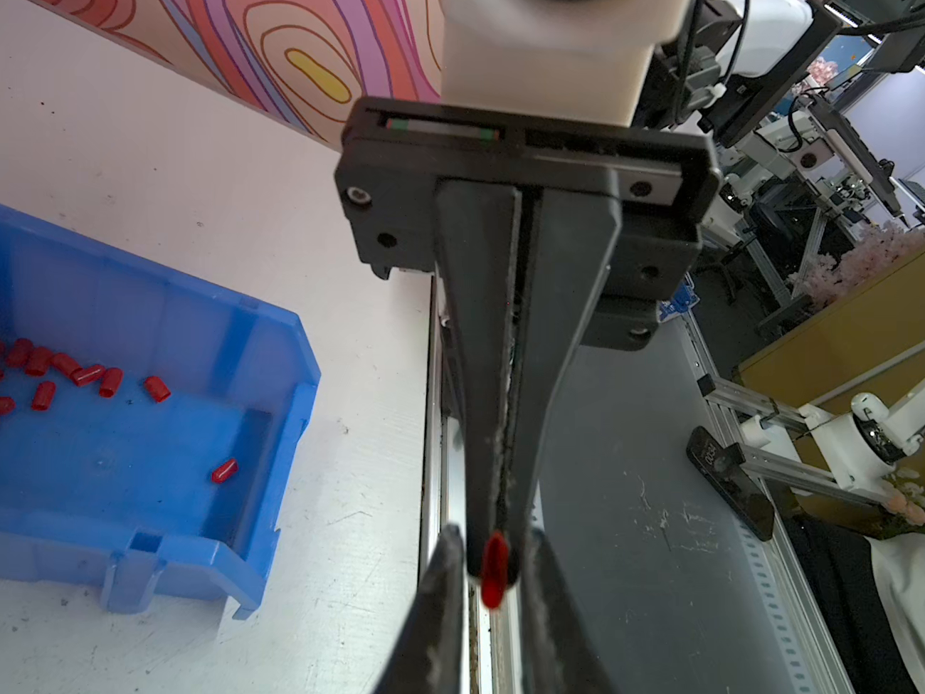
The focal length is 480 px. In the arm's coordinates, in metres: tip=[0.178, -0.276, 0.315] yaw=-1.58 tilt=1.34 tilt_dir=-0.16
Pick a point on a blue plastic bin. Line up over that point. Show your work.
Blue plastic bin: at (277, 374)
Going straight down, the gripper lands at: (490, 554)
Offset right in the picture: about -0.036 m
Offset up in the picture: about 0.189 m
Picture right, in the arm's axes = (cos(yaw), sin(yaw)) = (cos(-1.58), sin(-1.58)) = (-0.009, -1.000)
Picture up, in the arm's axes = (-sin(yaw), cos(yaw)) = (1.000, -0.009)
Move = offset right * picture right + offset up * picture up = -0.036 * (-0.009, -1.000) + 0.189 * (1.000, -0.009) = (0.189, 0.034) m
Goal = tip + move = (0.178, -0.276) + (0.189, 0.034) = (0.367, -0.242) m
Length of the move = sqrt(0.189^2 + 0.034^2) = 0.192 m
Lined up before the move (within 0.02 m)? 0.192 >= 0.02, so no
